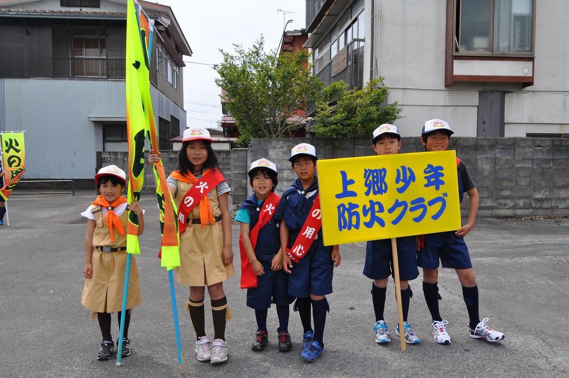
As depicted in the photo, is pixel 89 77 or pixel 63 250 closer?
pixel 63 250

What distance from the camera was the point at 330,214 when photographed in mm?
3357

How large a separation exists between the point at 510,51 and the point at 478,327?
910 cm

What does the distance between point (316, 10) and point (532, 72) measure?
9.12 metres

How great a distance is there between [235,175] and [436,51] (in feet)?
19.1

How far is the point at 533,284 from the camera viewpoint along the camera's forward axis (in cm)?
516

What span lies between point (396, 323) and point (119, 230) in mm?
2537

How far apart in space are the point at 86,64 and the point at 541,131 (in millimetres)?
18409

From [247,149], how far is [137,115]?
861cm

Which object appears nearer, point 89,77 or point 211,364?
point 211,364

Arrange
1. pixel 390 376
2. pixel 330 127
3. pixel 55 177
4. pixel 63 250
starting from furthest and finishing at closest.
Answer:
pixel 55 177 → pixel 330 127 → pixel 63 250 → pixel 390 376

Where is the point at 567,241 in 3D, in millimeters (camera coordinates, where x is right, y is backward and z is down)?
(4748, -7344, 883)

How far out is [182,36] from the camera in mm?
25078

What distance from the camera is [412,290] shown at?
5004mm

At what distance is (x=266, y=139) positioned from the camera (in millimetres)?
9148

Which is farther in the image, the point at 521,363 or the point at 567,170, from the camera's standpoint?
the point at 567,170

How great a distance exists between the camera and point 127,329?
349cm

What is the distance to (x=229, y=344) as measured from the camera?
11.8ft

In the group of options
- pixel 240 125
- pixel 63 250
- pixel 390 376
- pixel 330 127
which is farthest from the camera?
pixel 240 125

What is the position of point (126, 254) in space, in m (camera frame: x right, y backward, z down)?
(-1.25, -3.45, 0.52)

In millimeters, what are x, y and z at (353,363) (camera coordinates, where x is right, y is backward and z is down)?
(510, -3236, 1288)

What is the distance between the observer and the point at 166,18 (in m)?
21.4

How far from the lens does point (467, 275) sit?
3.56 meters
